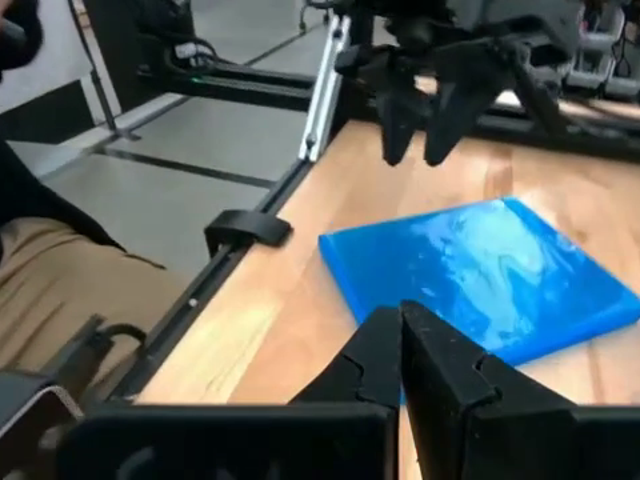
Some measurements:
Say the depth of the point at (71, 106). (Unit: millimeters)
That's 2251 millimeters.
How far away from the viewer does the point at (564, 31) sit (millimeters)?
I'd say 236 millimeters.
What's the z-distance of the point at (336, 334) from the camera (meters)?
The camera is 0.253 meters from the point at (336, 334).
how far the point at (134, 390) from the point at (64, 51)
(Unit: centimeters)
About 242.8 centimeters apart.
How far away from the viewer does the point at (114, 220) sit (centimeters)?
Its depth is about 181.0 centimeters.
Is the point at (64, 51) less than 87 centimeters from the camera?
no
